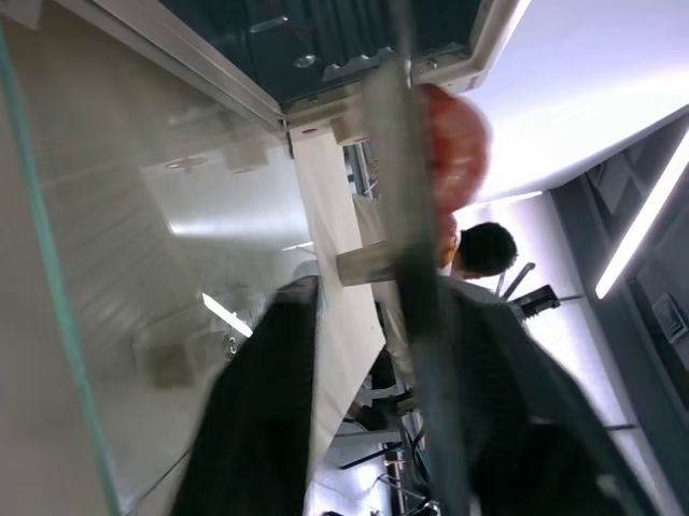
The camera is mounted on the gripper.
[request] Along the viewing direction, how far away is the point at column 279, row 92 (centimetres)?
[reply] ~32.7 centimetres
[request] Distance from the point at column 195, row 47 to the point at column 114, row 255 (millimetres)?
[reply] ~132 millimetres
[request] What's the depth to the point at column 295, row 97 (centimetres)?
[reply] ~33.7 centimetres
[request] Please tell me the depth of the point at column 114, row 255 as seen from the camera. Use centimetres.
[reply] ~17.3 centimetres
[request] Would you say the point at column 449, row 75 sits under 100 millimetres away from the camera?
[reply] No
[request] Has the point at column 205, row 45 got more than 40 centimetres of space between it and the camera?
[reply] No
